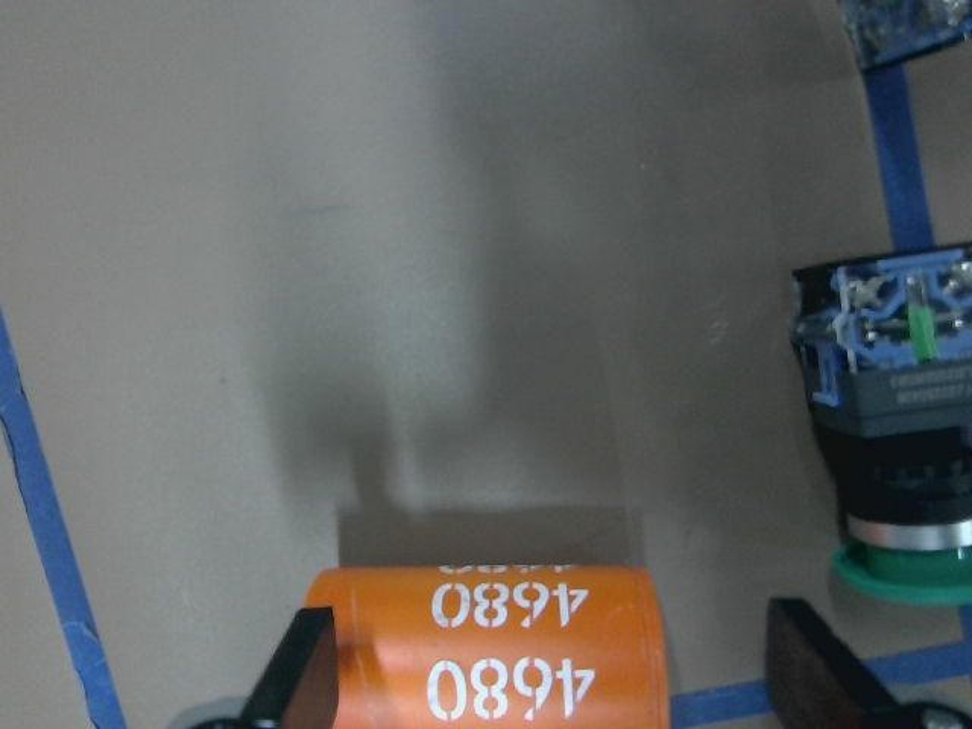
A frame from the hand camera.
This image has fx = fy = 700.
What is the current distance between the fingertips and the green button at pixel <902, 439> (centimeters)?
Answer: 9.0 centimetres away.
right of the claw: the labelled orange cylinder at pixel <488, 647>?
Answer: no
